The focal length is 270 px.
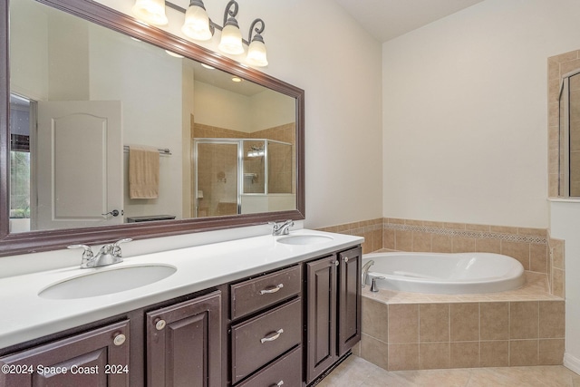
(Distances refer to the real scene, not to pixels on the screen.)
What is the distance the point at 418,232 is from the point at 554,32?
6.81 feet

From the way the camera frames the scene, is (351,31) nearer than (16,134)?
No

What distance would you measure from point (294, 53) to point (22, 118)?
176 cm

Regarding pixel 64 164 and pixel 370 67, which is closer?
pixel 64 164

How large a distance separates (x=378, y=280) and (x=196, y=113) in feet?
5.63

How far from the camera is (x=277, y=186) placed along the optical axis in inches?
80.7

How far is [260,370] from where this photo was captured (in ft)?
3.78

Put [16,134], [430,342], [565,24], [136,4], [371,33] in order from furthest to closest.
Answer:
[371,33] → [565,24] → [430,342] → [136,4] → [16,134]

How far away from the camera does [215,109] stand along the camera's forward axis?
66.4 inches

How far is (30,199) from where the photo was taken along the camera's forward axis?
1015 millimetres

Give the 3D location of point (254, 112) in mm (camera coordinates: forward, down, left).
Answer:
(1896, -570, 253)

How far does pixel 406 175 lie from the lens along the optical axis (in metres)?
3.07

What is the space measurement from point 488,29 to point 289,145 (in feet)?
7.42

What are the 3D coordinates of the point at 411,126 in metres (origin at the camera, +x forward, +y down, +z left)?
(3.02, -0.75, -1.37)

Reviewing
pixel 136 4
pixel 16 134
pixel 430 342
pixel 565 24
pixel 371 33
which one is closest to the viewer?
pixel 16 134

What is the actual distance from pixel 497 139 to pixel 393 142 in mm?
978

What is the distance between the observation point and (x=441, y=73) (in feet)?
9.22

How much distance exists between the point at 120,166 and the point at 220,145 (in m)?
0.59

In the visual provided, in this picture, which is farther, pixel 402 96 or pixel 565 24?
pixel 402 96

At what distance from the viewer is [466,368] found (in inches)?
71.3

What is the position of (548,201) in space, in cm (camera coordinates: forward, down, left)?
(221, 7, -213)

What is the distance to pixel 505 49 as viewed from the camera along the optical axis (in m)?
2.46

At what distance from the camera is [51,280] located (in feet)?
3.04
